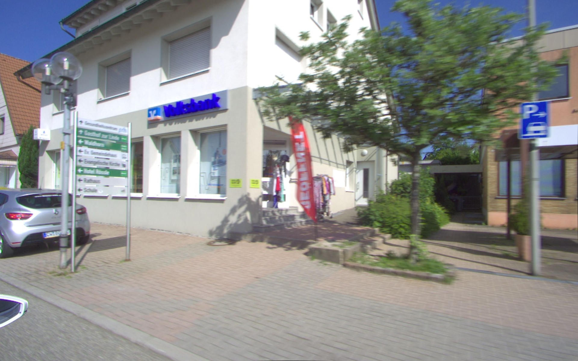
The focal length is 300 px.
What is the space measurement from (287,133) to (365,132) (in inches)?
182

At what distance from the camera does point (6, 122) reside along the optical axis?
20.6 m

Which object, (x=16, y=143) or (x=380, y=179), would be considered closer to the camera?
(x=380, y=179)

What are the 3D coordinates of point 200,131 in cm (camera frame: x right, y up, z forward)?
(-272, 161, 901)

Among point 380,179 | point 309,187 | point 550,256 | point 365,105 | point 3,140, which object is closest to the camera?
point 365,105

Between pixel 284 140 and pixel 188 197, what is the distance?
398 centimetres

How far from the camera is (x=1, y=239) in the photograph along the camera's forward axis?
6.29 metres

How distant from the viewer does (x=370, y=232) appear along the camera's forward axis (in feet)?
27.4

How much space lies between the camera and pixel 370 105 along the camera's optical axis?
405cm

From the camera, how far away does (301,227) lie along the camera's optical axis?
898 cm

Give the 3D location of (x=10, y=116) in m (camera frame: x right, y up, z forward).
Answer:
(-19.05, 4.55, 20.18)

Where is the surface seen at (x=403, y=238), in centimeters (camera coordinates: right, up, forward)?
(346, -153, 900)

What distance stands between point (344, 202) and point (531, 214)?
26.3 feet

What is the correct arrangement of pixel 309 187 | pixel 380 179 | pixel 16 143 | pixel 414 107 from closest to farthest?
pixel 414 107 < pixel 309 187 < pixel 380 179 < pixel 16 143

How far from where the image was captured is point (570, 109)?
37.2 feet

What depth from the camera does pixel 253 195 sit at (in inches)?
310

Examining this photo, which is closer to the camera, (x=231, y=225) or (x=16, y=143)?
(x=231, y=225)

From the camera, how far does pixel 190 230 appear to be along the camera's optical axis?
8702 millimetres

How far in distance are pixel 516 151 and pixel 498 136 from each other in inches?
147

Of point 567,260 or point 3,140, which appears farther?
point 3,140

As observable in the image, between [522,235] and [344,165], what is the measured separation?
8.04m

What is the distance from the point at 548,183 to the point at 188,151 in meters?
13.8

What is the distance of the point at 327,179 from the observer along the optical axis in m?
10.5
